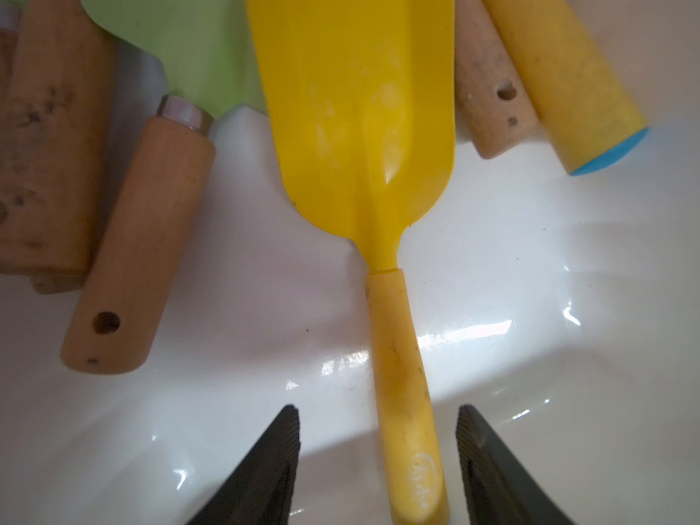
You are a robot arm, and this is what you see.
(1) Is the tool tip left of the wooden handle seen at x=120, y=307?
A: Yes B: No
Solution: B: No
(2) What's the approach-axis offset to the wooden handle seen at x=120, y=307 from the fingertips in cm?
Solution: 1.4 cm
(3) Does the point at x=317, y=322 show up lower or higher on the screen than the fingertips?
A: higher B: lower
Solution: A: higher
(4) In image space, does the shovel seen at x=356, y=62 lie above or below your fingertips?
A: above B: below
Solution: A: above
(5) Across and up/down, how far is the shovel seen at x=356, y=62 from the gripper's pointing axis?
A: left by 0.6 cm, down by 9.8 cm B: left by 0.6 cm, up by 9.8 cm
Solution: B: left by 0.6 cm, up by 9.8 cm
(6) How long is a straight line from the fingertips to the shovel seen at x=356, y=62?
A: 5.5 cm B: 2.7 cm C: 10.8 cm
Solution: C: 10.8 cm
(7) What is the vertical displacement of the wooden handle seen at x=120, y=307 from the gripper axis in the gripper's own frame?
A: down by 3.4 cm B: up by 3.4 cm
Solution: B: up by 3.4 cm
